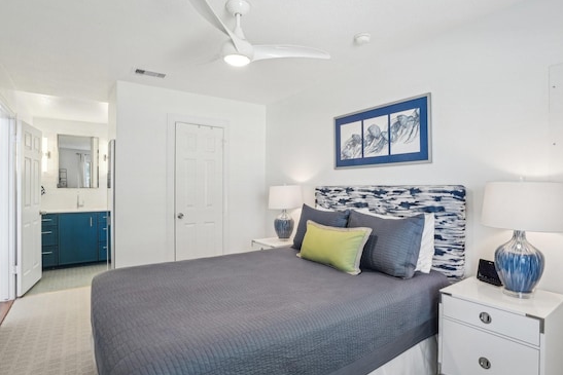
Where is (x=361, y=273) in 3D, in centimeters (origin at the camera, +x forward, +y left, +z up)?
(220, -56, -60)

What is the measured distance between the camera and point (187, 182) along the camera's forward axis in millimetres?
4081

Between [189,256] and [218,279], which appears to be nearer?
[218,279]

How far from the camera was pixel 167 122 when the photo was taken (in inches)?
154

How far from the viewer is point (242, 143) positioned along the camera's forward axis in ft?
14.8

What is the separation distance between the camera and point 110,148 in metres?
3.92

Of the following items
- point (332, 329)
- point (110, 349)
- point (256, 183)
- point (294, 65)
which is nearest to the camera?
point (110, 349)

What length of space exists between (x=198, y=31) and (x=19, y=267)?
360 cm

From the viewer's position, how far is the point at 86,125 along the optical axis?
6012mm

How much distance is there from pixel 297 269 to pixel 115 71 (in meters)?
2.72

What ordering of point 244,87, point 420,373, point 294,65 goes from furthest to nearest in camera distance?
point 244,87, point 294,65, point 420,373

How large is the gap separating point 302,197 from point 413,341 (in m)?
2.18

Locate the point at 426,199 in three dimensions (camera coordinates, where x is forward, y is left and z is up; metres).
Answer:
(2.44, -1.14, -0.10)

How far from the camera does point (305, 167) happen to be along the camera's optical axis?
3892 mm

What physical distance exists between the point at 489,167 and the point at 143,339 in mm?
2290

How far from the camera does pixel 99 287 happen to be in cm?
200

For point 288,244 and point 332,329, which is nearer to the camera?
point 332,329

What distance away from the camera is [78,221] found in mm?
5363

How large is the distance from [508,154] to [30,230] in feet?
17.3

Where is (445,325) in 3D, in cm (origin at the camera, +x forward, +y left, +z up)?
(188, -99, -83)

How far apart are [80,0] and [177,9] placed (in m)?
0.60

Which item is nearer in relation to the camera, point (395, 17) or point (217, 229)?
point (395, 17)

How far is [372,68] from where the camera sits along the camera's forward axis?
2991 mm
